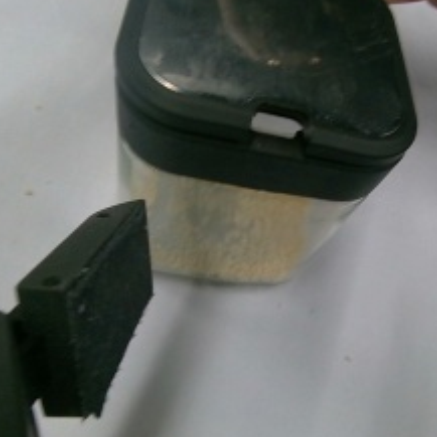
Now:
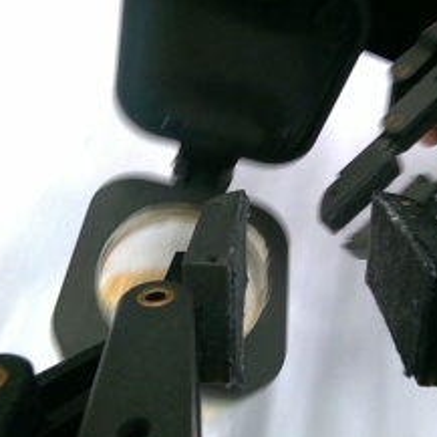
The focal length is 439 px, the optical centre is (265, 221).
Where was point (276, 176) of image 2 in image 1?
hidden
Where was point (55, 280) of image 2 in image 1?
hidden
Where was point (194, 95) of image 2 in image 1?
out of view
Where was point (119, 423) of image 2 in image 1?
on the gripper
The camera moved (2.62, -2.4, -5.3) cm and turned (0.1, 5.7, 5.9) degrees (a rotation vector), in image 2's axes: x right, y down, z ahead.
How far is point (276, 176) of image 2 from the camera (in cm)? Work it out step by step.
In image 1: hidden, so can't triangulate
Depth by eye ≈ 29.2 cm
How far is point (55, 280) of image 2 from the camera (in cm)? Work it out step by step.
In image 1: hidden, so can't triangulate
Depth by eye ≈ 21.4 cm
